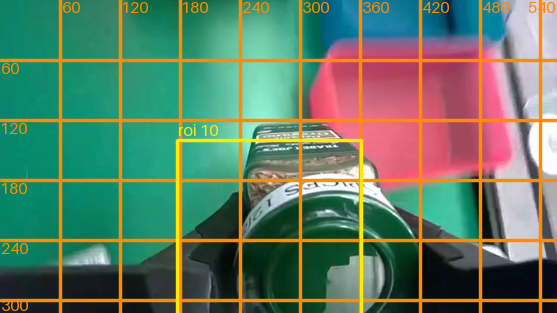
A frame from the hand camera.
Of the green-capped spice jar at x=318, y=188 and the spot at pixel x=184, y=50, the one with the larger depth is the spot at pixel x=184, y=50.
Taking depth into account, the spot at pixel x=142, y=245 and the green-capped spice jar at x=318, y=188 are 25 centimetres apart.
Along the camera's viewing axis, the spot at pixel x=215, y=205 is 28 centimetres out.
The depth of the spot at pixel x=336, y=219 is 6 centimetres.
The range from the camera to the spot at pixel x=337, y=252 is 6 centimetres.
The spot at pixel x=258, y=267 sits 6 centimetres from the camera.
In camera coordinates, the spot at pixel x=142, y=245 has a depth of 26 centimetres.
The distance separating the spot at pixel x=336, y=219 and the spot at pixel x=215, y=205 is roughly 23 centimetres.
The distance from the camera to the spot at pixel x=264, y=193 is 8 centimetres.
